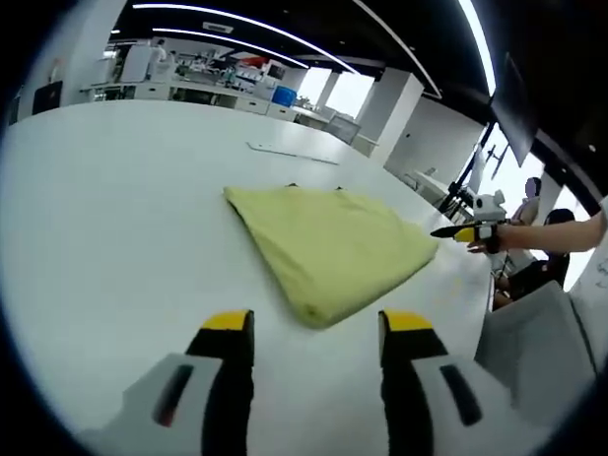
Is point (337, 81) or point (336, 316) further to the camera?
point (337, 81)

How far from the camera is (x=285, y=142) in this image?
615 millimetres

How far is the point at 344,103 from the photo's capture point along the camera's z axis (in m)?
5.316

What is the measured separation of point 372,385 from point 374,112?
4934mm

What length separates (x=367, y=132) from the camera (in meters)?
4.173

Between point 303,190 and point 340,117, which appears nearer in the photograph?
point 303,190

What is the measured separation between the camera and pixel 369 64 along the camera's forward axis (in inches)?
155.54

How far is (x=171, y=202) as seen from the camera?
207 millimetres

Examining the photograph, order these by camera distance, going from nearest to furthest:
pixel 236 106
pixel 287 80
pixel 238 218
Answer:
pixel 238 218, pixel 236 106, pixel 287 80

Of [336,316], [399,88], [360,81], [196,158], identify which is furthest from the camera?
[360,81]

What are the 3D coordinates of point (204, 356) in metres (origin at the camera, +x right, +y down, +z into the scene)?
(-0.041, 0.051, 0.065)

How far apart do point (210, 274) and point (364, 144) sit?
4097mm

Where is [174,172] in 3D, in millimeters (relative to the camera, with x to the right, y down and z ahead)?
(-191, -79, 255)

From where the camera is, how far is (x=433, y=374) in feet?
0.162

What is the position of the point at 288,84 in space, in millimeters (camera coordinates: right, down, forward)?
(-665, -5420, 6478)

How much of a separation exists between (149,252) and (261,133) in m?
0.563

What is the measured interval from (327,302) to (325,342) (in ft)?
0.129

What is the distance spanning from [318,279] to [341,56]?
21.176 feet

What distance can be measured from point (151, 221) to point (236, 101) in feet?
7.642

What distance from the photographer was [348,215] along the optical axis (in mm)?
337

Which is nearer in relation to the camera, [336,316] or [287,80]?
[336,316]

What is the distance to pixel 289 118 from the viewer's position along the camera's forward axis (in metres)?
2.370

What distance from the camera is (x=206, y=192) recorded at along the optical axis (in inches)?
9.82
